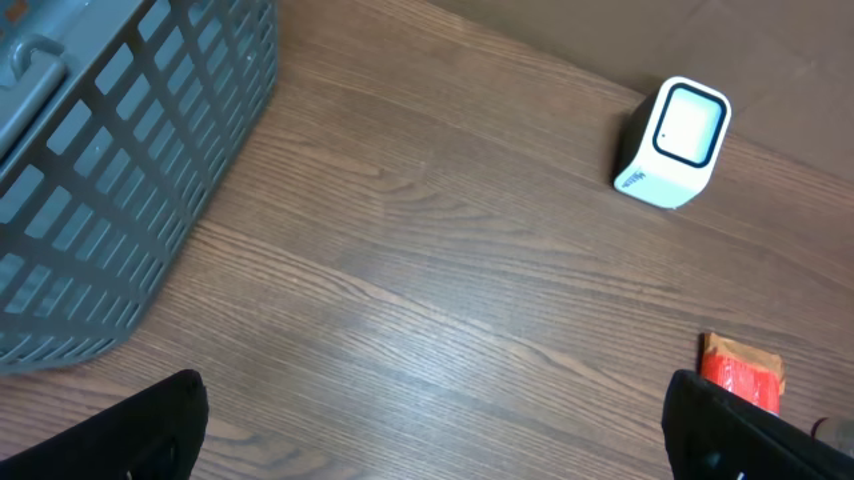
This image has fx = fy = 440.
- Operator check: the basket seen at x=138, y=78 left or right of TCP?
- From what I can see, left.
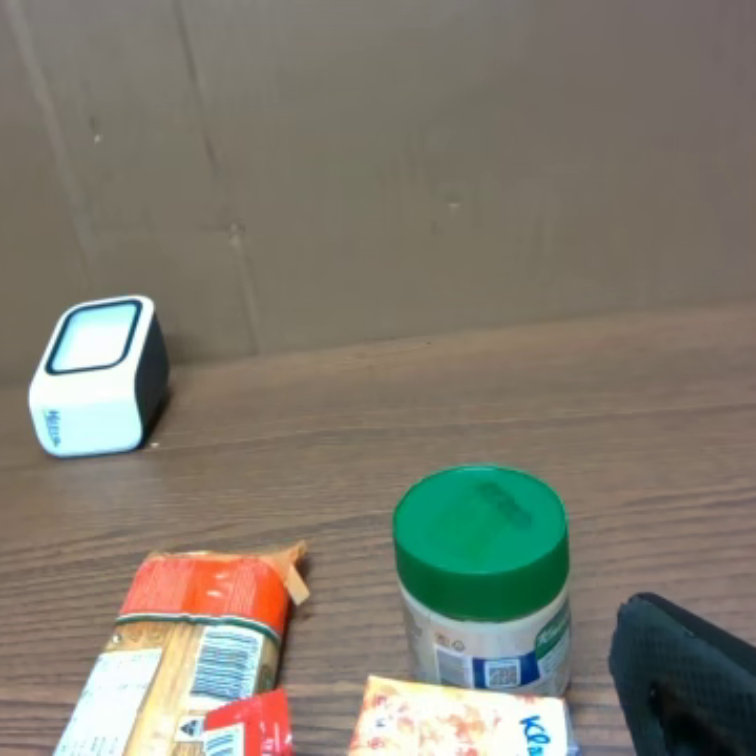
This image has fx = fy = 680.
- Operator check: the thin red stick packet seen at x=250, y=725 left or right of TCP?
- From what I can see, left.
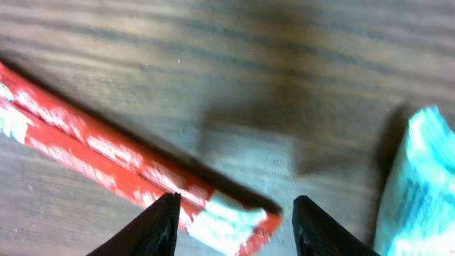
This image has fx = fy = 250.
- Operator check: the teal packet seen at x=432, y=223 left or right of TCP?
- From what I can see, right.
